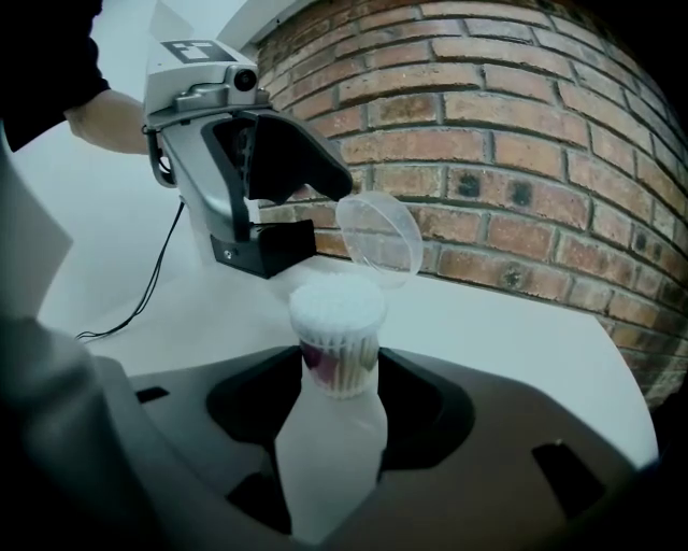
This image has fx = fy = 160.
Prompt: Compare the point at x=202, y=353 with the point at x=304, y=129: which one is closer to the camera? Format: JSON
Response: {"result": "point at x=304, y=129"}

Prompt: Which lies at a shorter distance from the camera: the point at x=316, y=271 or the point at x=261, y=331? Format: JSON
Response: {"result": "point at x=261, y=331"}

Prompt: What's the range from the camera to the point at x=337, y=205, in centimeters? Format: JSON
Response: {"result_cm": 30.4}

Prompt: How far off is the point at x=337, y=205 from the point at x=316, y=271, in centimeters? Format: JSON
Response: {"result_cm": 13.6}

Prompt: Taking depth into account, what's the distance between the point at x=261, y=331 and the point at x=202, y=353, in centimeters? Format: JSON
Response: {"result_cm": 7.2}

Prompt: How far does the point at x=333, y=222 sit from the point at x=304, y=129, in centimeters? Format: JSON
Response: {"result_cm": 22.2}

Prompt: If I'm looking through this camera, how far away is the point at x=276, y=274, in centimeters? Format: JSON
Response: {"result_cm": 28.7}

